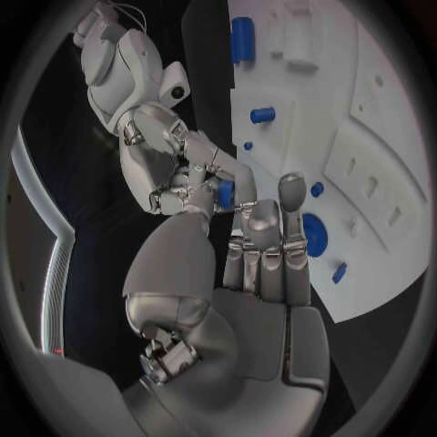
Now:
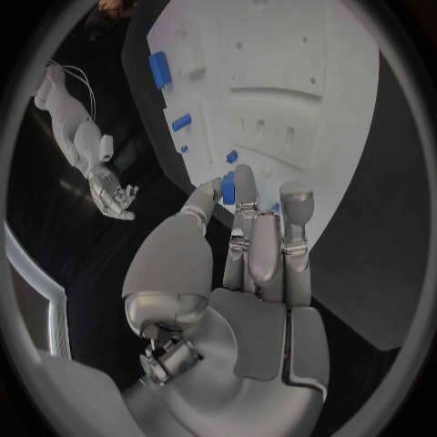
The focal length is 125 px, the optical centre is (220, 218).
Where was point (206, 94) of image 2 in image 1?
[308, 98]
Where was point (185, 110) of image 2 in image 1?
[267, 102]
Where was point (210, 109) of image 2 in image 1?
[307, 120]
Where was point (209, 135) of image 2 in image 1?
[292, 148]
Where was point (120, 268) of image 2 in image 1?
[135, 235]
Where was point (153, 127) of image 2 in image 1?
[206, 105]
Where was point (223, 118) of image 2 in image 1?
[323, 141]
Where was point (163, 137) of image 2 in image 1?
[216, 120]
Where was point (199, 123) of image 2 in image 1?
[284, 128]
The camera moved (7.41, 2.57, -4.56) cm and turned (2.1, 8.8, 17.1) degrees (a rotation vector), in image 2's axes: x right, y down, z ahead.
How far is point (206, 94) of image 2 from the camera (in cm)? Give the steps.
Match in image 1: (308, 98)
Lens distortion: too large to triangulate
Depth ≈ 16.4 cm
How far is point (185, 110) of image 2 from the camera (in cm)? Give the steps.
Match in image 1: (267, 102)
Lens distortion: too large to triangulate
Depth ≈ 20.3 cm
